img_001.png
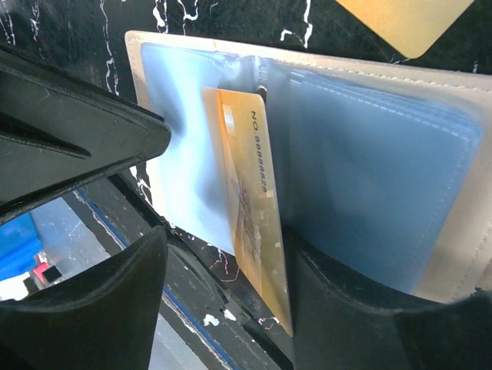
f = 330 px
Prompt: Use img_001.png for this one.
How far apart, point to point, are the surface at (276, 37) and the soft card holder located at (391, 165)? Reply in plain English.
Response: 55 millimeters

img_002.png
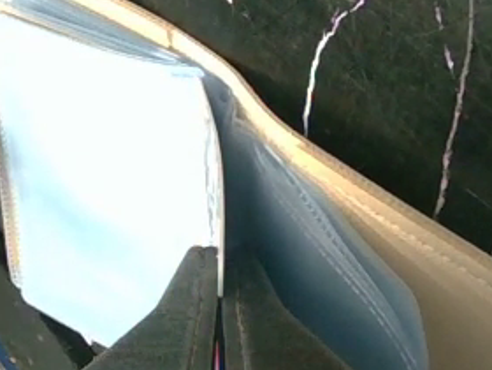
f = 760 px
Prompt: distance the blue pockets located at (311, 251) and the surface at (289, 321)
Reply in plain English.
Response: Looks like 34 millimeters.

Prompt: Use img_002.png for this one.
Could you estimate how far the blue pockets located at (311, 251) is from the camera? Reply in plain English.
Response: Estimated at 134 millimeters.

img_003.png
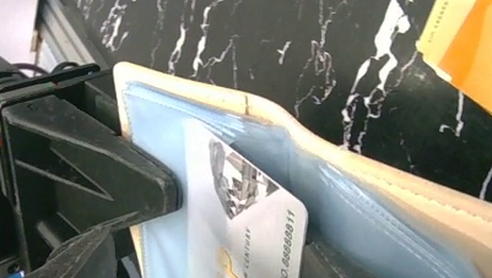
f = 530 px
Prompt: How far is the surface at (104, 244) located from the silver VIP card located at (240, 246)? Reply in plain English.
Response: Best guess: 44 millimeters.

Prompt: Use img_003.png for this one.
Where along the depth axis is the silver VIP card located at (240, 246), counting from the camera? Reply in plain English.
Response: 156 millimeters from the camera.

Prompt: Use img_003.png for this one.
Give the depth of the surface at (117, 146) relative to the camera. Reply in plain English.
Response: 186 millimeters.

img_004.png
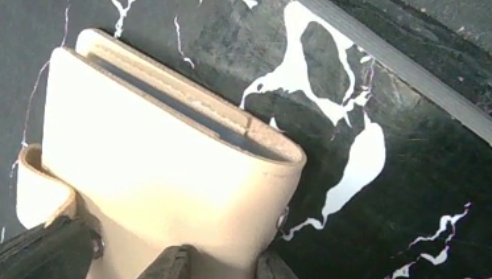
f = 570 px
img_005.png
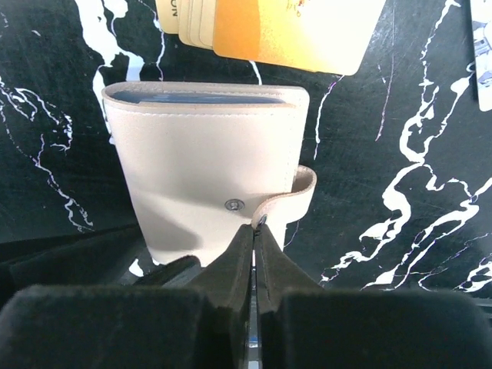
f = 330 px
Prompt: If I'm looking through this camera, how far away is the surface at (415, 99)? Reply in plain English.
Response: The depth is 139 millimeters.

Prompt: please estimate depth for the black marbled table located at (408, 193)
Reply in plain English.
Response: It's about 179 millimeters away.

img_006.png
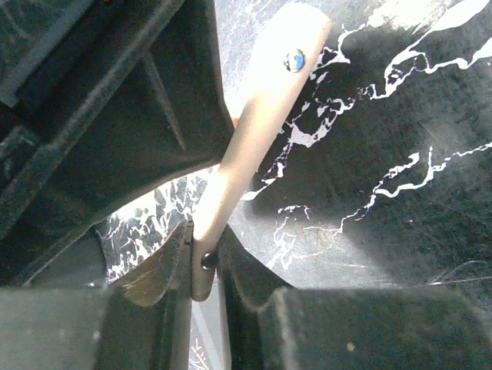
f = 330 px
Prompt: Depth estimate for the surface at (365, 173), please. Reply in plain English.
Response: It's 144 millimeters away.

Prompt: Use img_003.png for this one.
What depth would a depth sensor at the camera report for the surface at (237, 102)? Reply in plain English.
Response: 151 millimeters, roughly.

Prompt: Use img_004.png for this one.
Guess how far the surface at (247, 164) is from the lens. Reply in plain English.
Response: It's 129 millimeters away.

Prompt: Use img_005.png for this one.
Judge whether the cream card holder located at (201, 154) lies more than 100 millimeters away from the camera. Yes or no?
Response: yes

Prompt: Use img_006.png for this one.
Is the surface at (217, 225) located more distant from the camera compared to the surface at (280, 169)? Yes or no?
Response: no

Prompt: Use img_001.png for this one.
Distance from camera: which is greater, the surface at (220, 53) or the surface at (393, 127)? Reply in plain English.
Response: Probably the surface at (220, 53).

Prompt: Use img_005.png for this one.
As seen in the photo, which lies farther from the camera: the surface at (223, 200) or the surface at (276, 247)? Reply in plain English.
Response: Farther: the surface at (223, 200)

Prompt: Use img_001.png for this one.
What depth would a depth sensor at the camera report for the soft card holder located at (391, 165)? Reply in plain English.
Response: The camera is 103 millimeters from the soft card holder located at (391, 165).

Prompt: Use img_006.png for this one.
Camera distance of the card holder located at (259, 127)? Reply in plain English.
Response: It's about 107 millimeters away.

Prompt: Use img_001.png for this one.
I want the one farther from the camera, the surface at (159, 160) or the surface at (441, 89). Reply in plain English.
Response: The more distant is the surface at (159, 160).

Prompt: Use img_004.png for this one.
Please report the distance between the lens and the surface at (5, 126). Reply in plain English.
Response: Roughly 194 millimeters.

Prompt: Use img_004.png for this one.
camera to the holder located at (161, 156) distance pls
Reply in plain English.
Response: Roughly 141 millimeters from the viewpoint.

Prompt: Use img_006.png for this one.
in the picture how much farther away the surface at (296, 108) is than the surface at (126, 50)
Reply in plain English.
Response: 98 millimeters, approximately.

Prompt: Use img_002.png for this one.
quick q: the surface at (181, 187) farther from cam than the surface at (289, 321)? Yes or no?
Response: yes

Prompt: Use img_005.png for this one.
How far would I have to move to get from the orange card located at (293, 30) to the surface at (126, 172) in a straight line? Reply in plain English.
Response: Straight line: 89 millimeters.

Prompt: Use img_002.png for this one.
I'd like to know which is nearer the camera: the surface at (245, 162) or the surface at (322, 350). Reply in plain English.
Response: The surface at (322, 350) is closer.

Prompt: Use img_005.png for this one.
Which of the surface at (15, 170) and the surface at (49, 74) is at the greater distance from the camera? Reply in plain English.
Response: It would be the surface at (15, 170).

